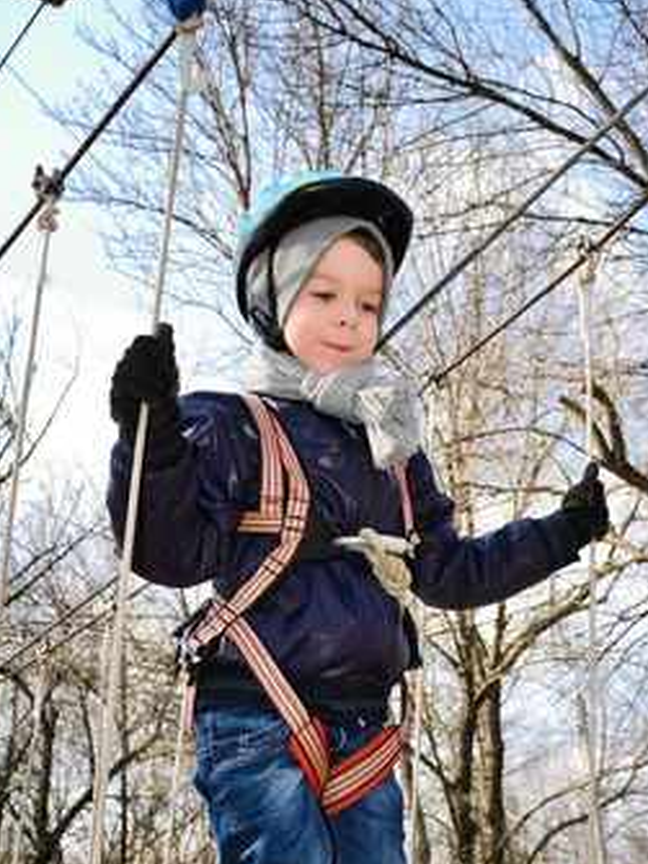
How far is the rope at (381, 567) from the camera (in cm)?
230.5
